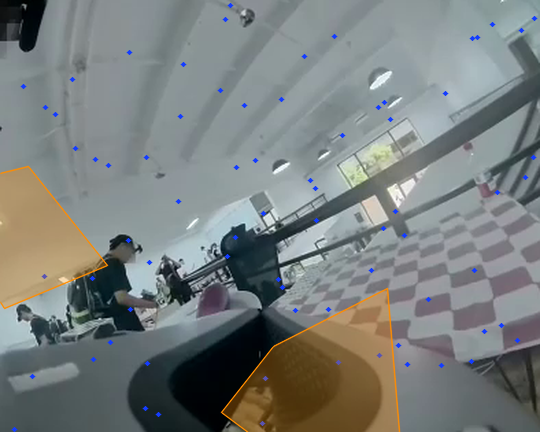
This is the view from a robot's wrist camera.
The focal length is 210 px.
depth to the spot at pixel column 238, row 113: 445 cm.
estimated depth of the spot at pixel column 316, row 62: 382 cm.
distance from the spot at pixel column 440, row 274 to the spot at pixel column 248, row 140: 568 cm.
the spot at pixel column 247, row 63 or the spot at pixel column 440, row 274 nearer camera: The spot at pixel column 440, row 274.
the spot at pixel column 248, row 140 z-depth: 558 cm.
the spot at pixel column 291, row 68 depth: 386 cm.
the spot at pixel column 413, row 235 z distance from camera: 83 cm.
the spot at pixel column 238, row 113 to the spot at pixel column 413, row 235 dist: 458 cm.
